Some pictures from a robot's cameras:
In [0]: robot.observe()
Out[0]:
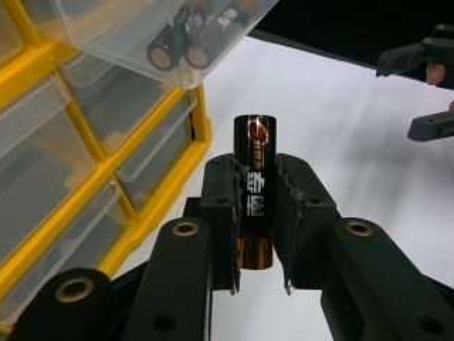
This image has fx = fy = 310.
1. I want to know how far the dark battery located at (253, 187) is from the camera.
Roughly 9.1 centimeters from the viewpoint.
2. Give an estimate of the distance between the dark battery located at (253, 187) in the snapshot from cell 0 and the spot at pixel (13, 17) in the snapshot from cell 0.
Estimated: 14.0 centimeters.
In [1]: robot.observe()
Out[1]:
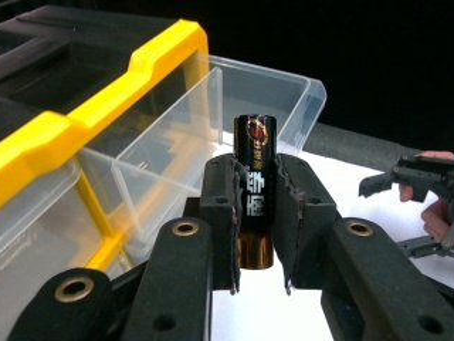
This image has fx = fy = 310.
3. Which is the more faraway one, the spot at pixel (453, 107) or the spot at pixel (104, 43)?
The spot at pixel (453, 107), I'd say.
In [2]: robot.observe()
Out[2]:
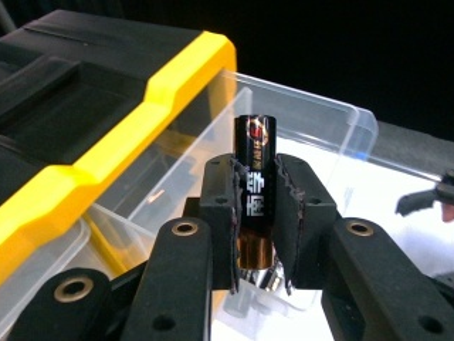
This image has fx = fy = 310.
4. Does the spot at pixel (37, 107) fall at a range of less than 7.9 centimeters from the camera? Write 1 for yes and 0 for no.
0
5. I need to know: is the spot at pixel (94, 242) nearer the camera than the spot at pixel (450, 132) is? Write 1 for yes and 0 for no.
1
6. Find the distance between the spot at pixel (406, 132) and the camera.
132.7 centimeters.
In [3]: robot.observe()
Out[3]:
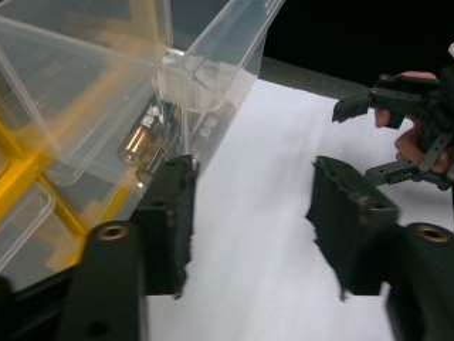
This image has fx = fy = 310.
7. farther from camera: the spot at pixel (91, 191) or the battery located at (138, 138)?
The spot at pixel (91, 191) sits farther back.
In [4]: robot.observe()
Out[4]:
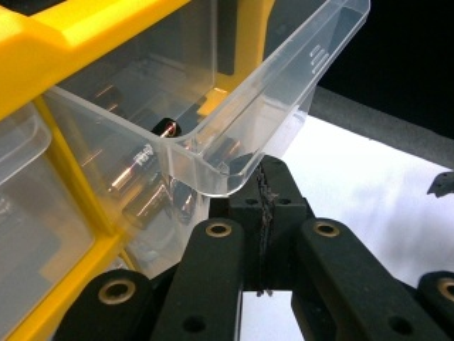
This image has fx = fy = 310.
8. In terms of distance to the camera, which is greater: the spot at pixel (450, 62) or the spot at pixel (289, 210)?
The spot at pixel (450, 62) is the farther one.
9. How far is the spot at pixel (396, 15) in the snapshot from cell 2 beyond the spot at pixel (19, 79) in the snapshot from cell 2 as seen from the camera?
The spot at pixel (396, 15) in the snapshot from cell 2 sits 87.2 centimeters further back.
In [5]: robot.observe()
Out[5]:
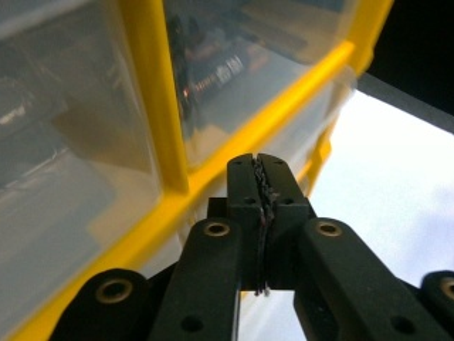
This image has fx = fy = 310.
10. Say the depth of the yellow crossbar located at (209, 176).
Approximately 8.9 centimeters.
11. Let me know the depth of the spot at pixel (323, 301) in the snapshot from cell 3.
The spot at pixel (323, 301) in the snapshot from cell 3 sits about 32.9 centimeters away.
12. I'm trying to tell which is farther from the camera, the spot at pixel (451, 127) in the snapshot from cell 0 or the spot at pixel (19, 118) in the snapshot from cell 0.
It's the spot at pixel (451, 127) in the snapshot from cell 0.
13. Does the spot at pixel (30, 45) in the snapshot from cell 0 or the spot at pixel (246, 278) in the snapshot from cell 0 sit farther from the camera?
My answer is the spot at pixel (246, 278) in the snapshot from cell 0.
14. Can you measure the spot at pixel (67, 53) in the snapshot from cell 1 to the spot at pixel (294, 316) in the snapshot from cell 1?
About 36.3 centimeters.
